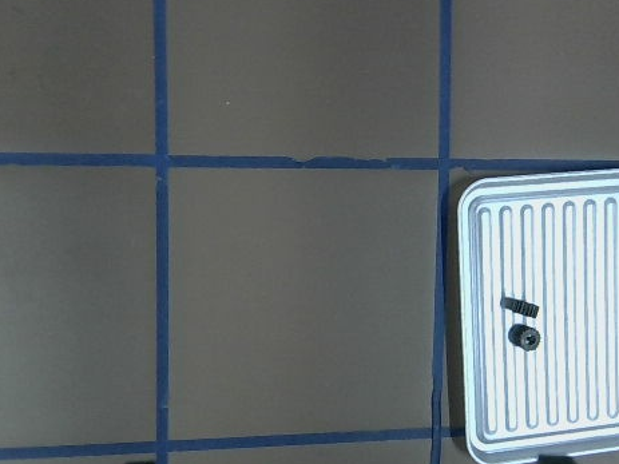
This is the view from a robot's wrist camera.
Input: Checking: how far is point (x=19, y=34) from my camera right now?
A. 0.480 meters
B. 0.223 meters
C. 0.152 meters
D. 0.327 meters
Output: A. 0.480 meters
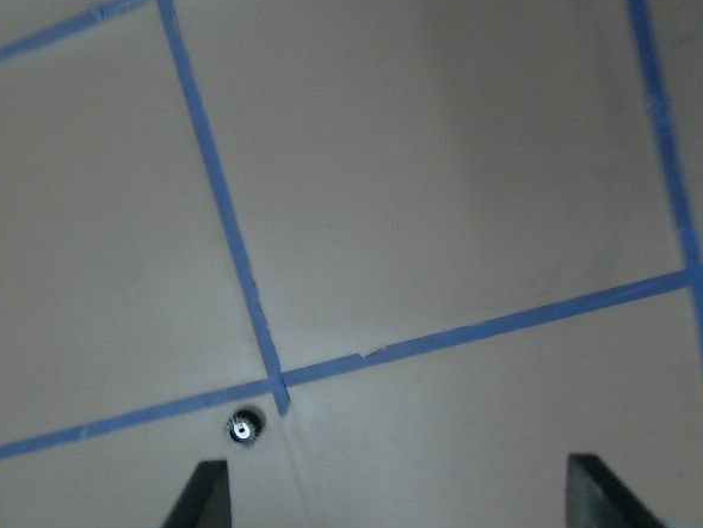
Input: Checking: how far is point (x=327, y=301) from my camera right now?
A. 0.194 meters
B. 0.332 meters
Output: B. 0.332 meters
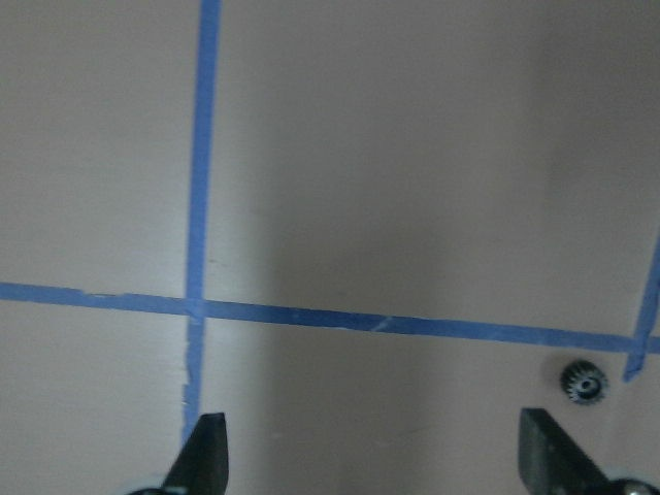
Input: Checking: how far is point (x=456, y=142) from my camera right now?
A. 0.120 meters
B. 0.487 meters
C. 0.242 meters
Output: C. 0.242 meters
